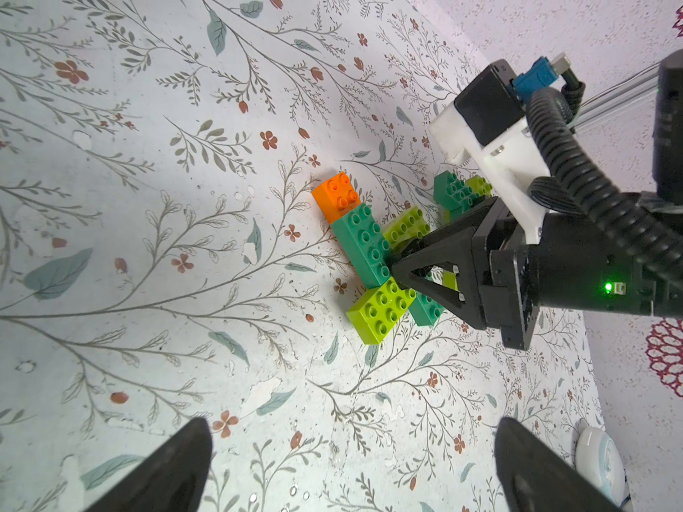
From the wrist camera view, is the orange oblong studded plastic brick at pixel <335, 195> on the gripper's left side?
yes
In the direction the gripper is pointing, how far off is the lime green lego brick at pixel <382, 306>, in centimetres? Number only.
13.5
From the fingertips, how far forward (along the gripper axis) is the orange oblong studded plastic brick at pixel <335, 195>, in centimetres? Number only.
18.2
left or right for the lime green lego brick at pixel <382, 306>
right
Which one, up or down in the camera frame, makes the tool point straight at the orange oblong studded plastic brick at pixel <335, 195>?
up
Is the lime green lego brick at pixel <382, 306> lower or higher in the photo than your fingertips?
higher
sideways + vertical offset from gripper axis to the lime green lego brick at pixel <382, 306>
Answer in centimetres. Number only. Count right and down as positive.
[2.0, 4.7]
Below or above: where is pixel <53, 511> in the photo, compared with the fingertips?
below
